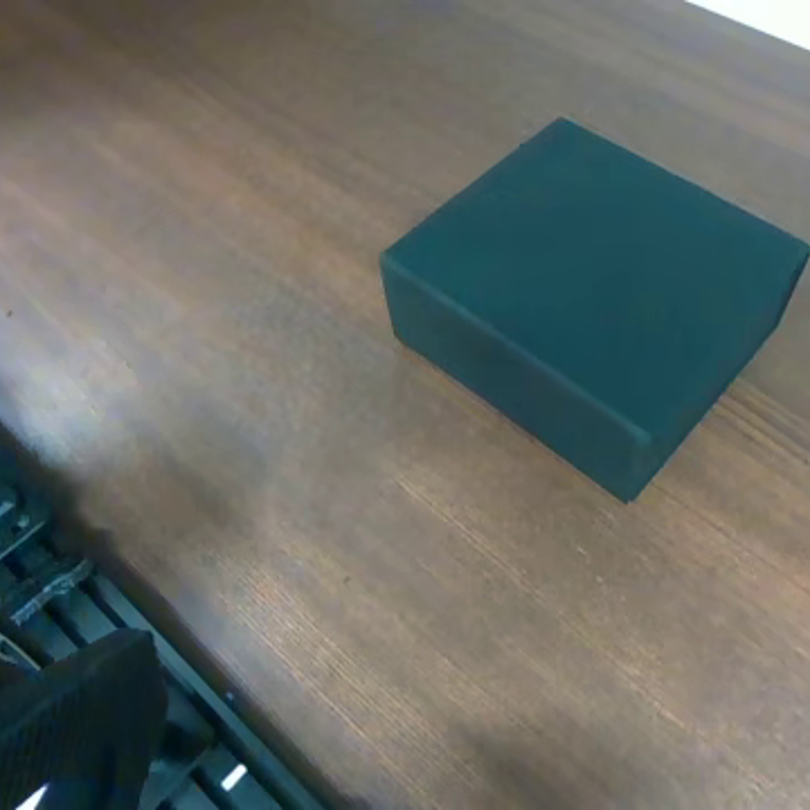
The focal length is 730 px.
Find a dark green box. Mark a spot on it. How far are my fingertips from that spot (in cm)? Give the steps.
Where the fingertips would meet: pixel (511, 670), depth ≈ 9.5 cm
Dark green box: pixel (592, 284), depth ≈ 43.7 cm
Forward = object depth - fingertip depth = 43.7 - 9.5 = 34.2 cm
Right of the fingertips ≈ 4.8 cm
Down from the fingertips ≈ -10.5 cm
Total distance = √(forward² + right² + down²) = √(34.2² + 4.8² + (-10.5)²) = 36.1 cm
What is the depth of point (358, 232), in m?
0.58
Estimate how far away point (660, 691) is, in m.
0.39
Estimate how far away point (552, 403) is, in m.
0.43
